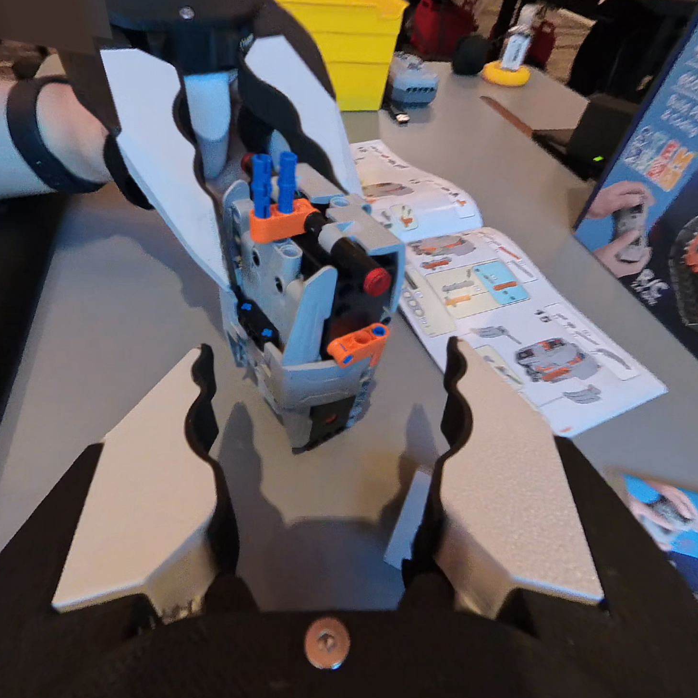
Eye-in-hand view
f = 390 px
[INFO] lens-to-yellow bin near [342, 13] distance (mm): 422
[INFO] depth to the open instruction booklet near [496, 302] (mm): 281
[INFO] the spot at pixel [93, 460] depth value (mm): 79
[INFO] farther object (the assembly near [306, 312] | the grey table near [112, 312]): grey table
